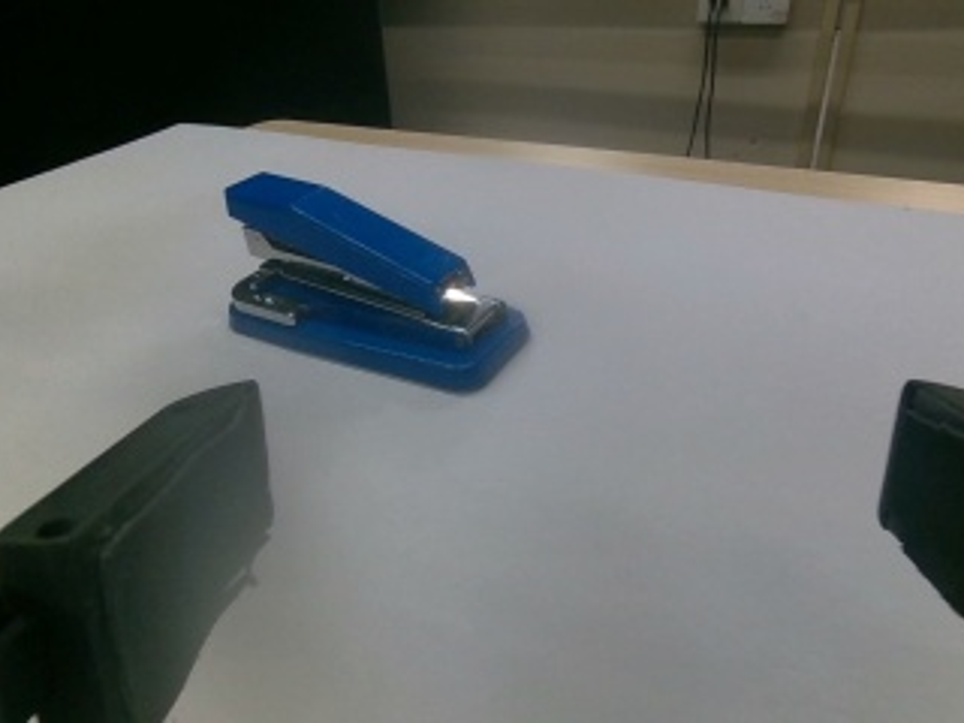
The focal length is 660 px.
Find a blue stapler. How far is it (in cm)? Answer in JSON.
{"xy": [356, 293], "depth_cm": 26.5}
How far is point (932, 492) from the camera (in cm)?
8.0
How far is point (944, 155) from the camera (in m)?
1.254
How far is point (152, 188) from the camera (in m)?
0.460
